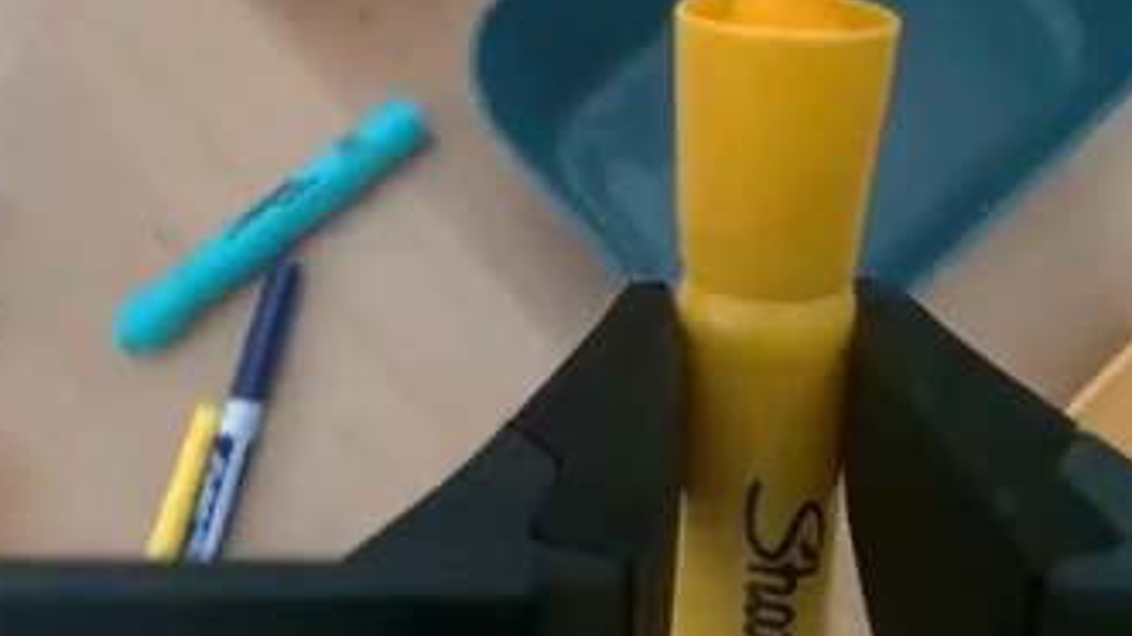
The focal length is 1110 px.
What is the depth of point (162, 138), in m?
0.391
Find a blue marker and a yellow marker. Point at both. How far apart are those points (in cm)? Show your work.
Blue marker: pixel (381, 141), depth ≈ 37.1 cm
Yellow marker: pixel (784, 49), depth ≈ 8.9 cm
Gap in the image plane ≈ 10.2 cm
Depth gap = 37.1 − 8.9 = 28.2 cm
Distance = √(gap in the image plane² + depth gap²) = √(10.2² + 28.2²) = 30.0 cm
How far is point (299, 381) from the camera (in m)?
0.363
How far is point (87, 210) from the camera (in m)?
0.383
